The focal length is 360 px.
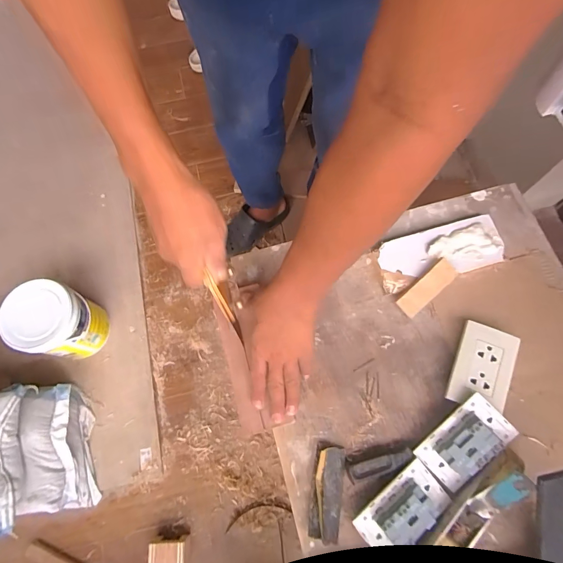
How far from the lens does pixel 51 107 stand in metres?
1.38

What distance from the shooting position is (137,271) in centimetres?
110.5

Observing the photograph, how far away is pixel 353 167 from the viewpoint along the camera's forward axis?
243 millimetres

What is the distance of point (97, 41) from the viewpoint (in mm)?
292

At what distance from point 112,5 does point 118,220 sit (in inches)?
37.66

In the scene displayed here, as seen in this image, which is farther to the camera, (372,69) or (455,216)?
(455,216)

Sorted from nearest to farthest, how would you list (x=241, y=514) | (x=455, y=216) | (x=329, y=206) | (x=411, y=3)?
1. (x=411, y=3)
2. (x=329, y=206)
3. (x=455, y=216)
4. (x=241, y=514)

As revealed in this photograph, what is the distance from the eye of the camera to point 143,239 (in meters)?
1.14

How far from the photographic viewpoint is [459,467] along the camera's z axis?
1.474ft

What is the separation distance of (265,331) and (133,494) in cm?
75.0

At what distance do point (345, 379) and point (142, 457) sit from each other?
684mm

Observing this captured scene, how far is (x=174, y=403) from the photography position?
98.7cm

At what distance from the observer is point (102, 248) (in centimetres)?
113.5

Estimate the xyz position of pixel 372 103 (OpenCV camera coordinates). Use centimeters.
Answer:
(5.7, -11.3, 22.7)

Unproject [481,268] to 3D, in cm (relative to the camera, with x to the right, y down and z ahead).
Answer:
(31.4, -2.0, 56.3)

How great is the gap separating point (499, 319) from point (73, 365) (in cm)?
104.9

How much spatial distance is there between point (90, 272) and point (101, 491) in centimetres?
61.1

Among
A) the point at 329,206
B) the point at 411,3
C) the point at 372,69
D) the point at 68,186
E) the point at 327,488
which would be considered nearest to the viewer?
the point at 411,3

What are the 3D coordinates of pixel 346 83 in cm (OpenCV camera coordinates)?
(9.0, -27.5, 49.8)

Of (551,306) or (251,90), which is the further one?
(251,90)

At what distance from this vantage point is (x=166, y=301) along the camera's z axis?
1078 millimetres

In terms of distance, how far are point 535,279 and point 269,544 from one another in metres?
0.84

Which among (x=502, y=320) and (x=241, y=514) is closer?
(x=502, y=320)
